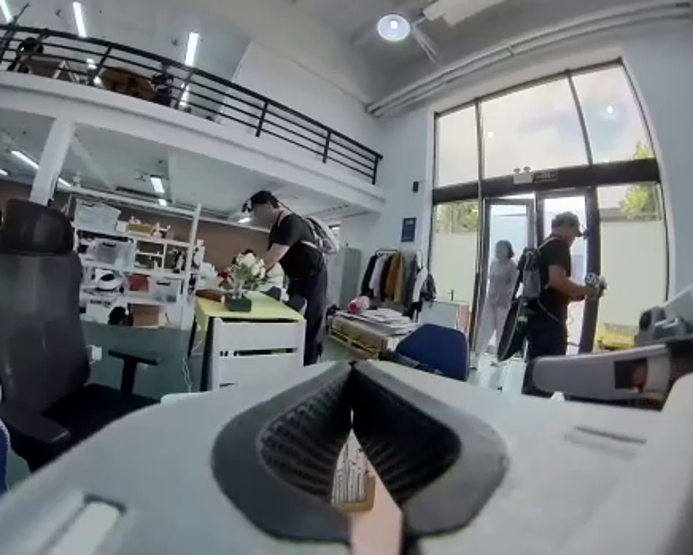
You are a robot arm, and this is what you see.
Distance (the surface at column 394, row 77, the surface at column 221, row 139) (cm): 416
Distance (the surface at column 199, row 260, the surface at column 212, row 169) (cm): 406
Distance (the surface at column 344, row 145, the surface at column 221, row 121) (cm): 226
